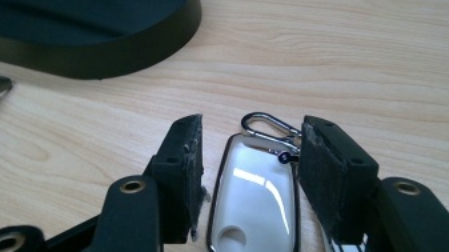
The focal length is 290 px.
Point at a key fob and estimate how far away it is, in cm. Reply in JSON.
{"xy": [253, 226], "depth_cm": 12.9}
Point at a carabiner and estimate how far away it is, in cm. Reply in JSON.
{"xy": [291, 140], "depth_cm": 16.1}
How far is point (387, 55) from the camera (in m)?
0.211
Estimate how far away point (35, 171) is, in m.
0.166
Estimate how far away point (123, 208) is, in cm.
6.3
